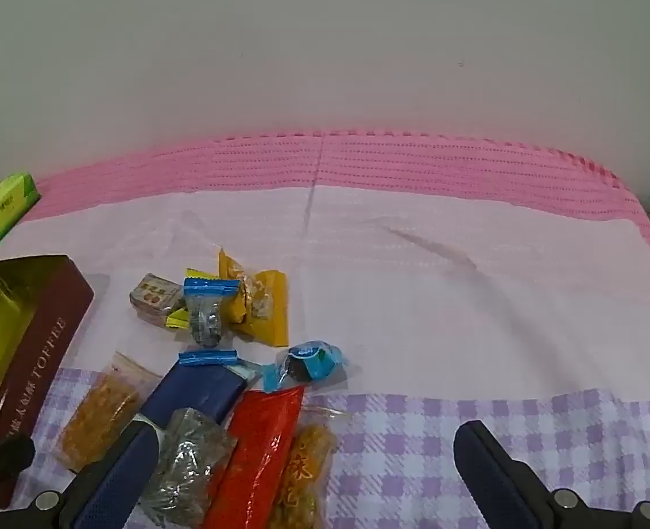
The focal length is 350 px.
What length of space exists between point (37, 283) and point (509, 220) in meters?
0.503

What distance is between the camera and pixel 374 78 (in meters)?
0.430

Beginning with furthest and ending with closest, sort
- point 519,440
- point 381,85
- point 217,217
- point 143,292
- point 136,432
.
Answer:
point 381,85 > point 217,217 > point 143,292 > point 519,440 > point 136,432

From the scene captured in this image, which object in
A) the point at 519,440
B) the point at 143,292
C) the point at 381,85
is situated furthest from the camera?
the point at 381,85

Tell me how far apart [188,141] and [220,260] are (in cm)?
32.8

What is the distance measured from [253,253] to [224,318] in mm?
79

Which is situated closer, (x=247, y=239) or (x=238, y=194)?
(x=247, y=239)

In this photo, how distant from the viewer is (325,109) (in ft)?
1.532

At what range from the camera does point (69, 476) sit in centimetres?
15.8

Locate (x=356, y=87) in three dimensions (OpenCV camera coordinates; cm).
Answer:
(4.5, -24.4, 44.1)

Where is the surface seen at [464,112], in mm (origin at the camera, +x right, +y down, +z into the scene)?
(201, -225, 453)

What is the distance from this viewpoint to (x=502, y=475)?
65 millimetres

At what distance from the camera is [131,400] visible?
19.7 cm

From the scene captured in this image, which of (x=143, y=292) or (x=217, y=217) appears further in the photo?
(x=217, y=217)

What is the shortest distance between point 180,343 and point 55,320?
10.9cm

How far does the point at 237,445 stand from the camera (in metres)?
0.172

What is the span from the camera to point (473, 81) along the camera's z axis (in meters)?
0.415

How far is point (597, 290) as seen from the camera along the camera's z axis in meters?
0.278

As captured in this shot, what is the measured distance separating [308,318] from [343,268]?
54 millimetres

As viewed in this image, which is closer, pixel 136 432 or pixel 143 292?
pixel 136 432

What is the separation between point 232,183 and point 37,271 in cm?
24.1

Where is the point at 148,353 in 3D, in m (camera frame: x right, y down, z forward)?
(-0.131, 0.063, 0.233)

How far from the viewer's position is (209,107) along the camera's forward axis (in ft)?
1.518
